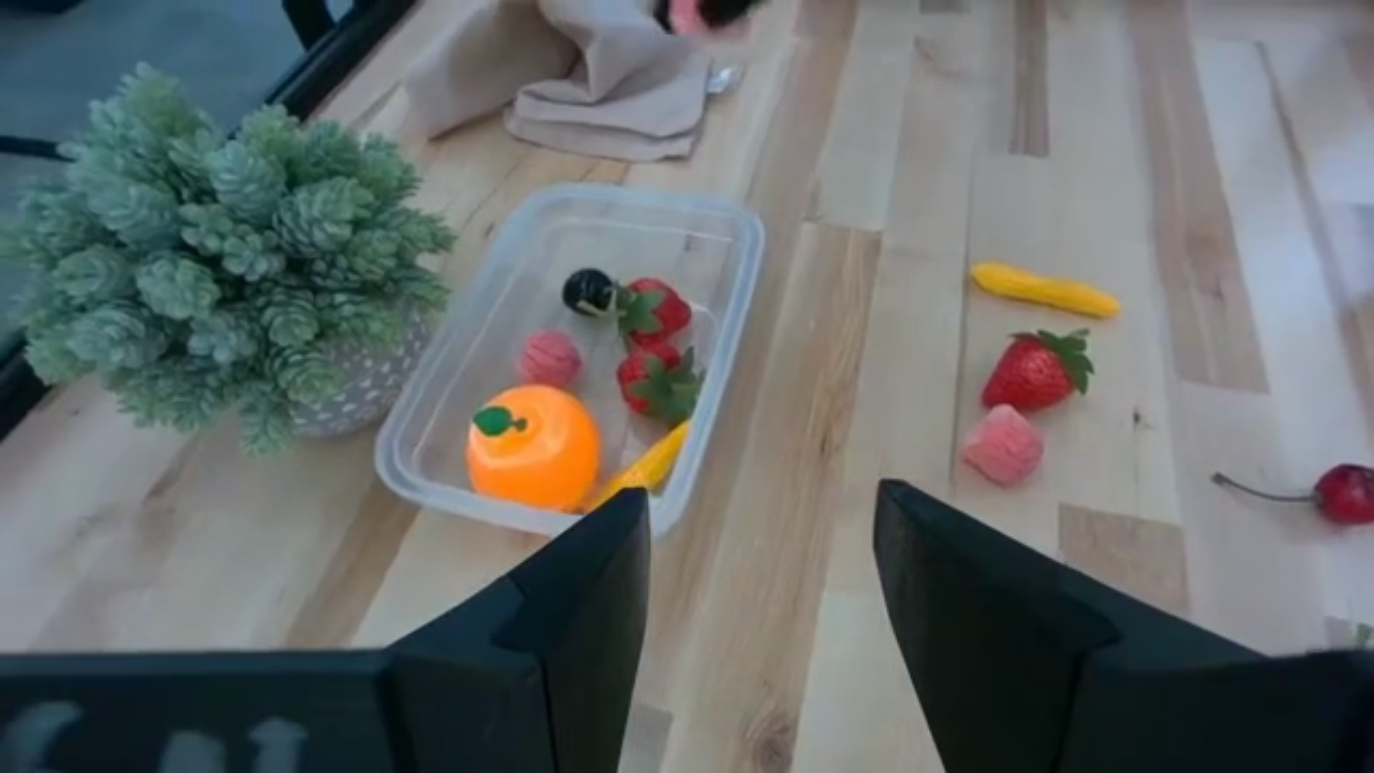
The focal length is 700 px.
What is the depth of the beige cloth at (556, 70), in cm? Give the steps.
Actual size: about 17.6 cm
Endpoints: (424, 53), (705, 90)
Apparent size = sqrt((705 - 424)^2 + (90 - 53)^2) = 283 px
Depth = focal length * actual size / apparent size = 700 * 17.6 / 283 = 43.5 cm
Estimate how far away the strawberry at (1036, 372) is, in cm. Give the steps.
Actual size: about 3.2 cm
Endpoints: (1036, 333), (1036, 409)
Apparent size = 409 - 333 = 76 px
Depth = focal length * actual size / apparent size = 700 * 3.2 / 76 = 29.5 cm
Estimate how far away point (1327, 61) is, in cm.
43.7
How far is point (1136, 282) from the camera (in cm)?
34.7
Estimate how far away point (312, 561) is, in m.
0.29
